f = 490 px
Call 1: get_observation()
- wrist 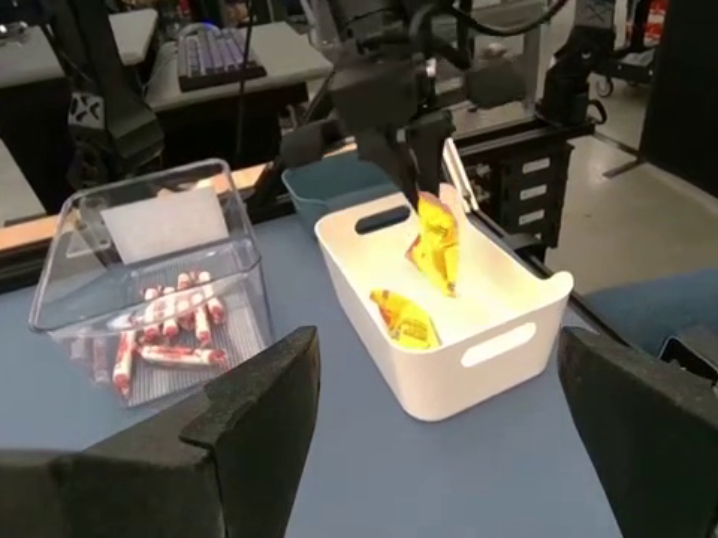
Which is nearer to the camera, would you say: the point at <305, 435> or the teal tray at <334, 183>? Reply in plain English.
Weighing the point at <305, 435> against the teal tray at <334, 183> for camera distance, the nearer is the point at <305, 435>.

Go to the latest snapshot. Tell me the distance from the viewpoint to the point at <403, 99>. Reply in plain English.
From the look of it, the point at <403, 99> is 12.0 inches from the camera.

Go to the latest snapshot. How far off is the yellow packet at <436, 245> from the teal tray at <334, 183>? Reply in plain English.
A string stretched from the teal tray at <334, 183> to the yellow packet at <436, 245> would measure 10.5 inches.

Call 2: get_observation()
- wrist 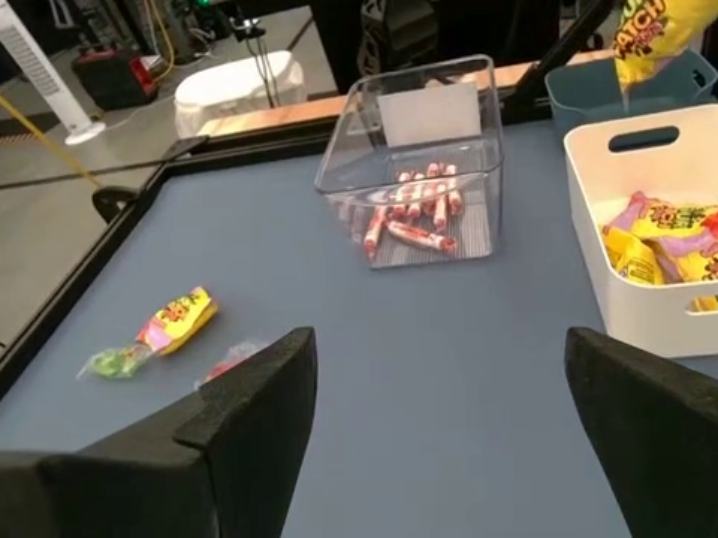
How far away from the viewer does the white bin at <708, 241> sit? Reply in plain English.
Looking through the camera, the white bin at <708, 241> is about 12.8 inches away.

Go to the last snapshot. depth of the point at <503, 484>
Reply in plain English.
The point at <503, 484> sits 11.3 inches from the camera.

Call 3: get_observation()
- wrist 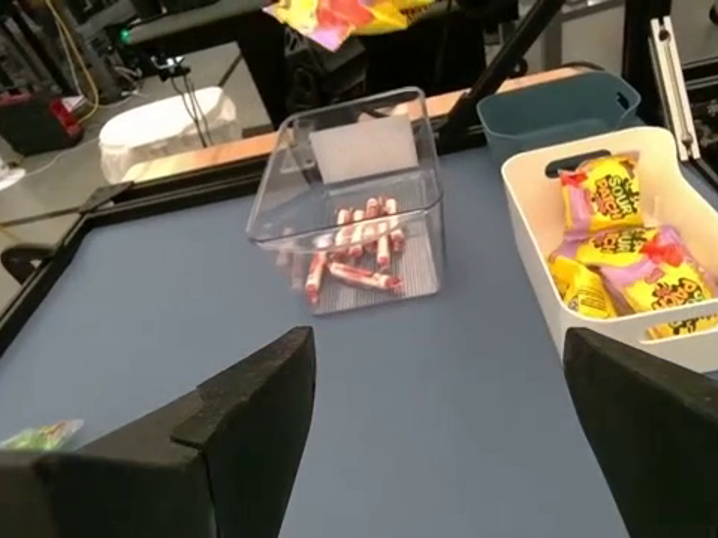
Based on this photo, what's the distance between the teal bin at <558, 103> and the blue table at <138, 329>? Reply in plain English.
Measured point to point, the teal bin at <558, 103> and the blue table at <138, 329> are 20.1 inches apart.

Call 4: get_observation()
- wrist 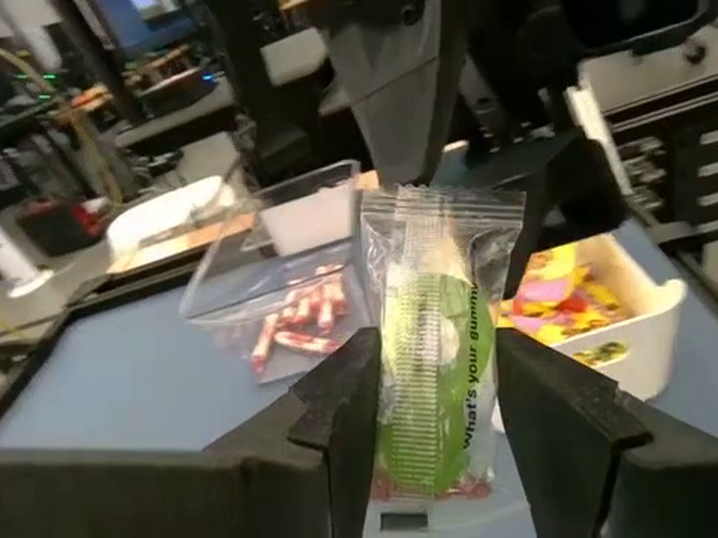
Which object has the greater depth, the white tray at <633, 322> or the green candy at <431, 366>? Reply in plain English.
When the white tray at <633, 322> and the green candy at <431, 366> are compared by camera distance, the farther is the white tray.

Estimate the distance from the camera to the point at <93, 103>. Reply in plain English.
The point at <93, 103> lies at roughly 176.6 inches from the camera.

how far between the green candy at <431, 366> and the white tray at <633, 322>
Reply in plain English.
Going straight from the green candy at <431, 366> to the white tray at <633, 322> covers 8.0 inches.

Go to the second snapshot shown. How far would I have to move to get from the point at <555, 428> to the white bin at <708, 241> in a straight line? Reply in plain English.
The distance from the point at <555, 428> to the white bin at <708, 241> is 6.8 inches.

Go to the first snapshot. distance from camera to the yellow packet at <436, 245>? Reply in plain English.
The yellow packet at <436, 245> has a depth from the camera of 14.2 inches.

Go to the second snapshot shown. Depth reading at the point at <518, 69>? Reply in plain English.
The estimated depth of the point at <518, 69> from the camera is 26.6 inches.

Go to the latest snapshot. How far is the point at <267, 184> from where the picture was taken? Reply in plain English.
The point at <267, 184> sits 23.4 inches from the camera.

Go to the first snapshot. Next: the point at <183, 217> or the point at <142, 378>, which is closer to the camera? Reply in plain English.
The nearer to the camera, of the point at <183, 217> and the point at <142, 378>, is the point at <142, 378>.

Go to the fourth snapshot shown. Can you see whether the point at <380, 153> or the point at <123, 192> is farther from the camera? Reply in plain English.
Between the point at <123, 192> and the point at <380, 153>, the one that lies farther from the camera is the point at <123, 192>.

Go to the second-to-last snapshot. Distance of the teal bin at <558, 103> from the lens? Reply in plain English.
Along the camera's viewing axis, the teal bin at <558, 103> is 20.9 inches out.

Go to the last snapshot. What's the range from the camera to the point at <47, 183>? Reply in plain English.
The point at <47, 183> appears at a camera distance of 164.2 inches.

